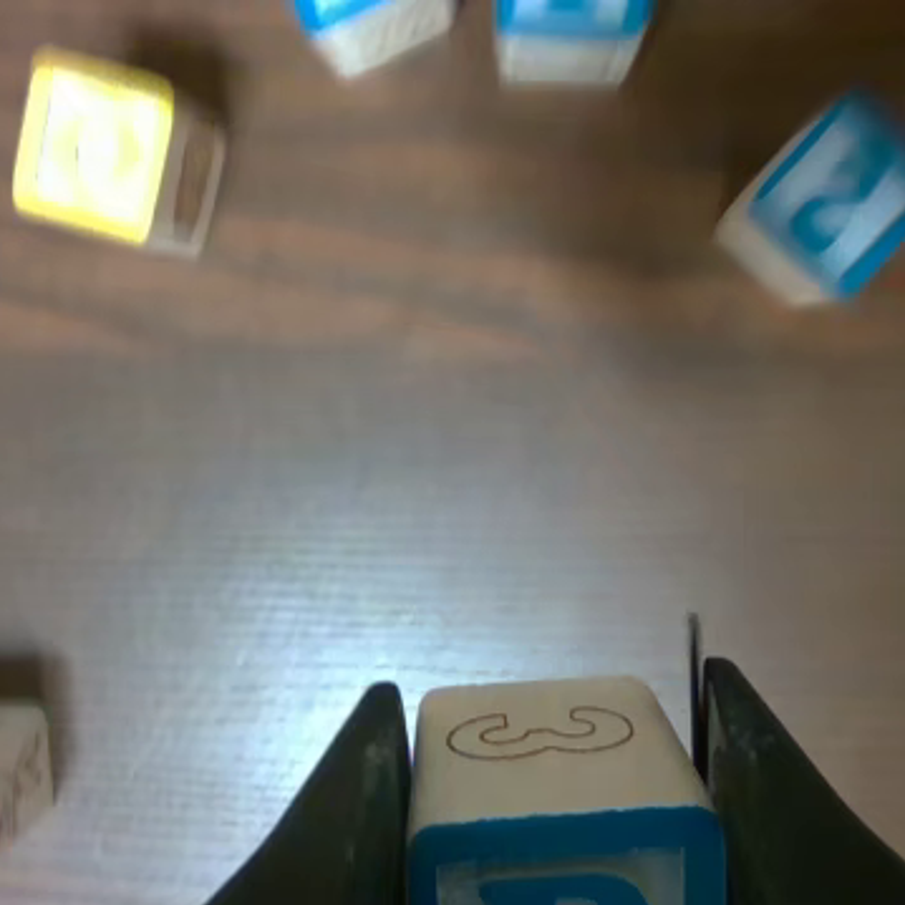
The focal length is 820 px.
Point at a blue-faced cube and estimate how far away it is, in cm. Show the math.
Pixel: (843, 197)
Edges: (779, 157), (886, 260)
Span in pixels = sqrt((886 - 779)**2 + (260 - 157)**2) = 149 px
Real span ~ 3.1 cm
Distance from the camera = focal length * real span / span in pixels = 820 * 3.1 / 149 = 17.1 cm
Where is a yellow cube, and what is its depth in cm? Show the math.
Pixel: (119, 155)
Edges: (99, 236), (138, 72)
Span in pixels = sqrt((138 - 99)**2 + (236 - 72)**2) = 169 px
Real span ~ 3.4 cm
Distance from the camera = focal length * real span / span in pixels = 820 * 3.4 / 169 = 16.5 cm
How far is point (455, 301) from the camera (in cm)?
20.1
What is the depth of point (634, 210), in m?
0.198
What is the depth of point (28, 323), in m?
0.203
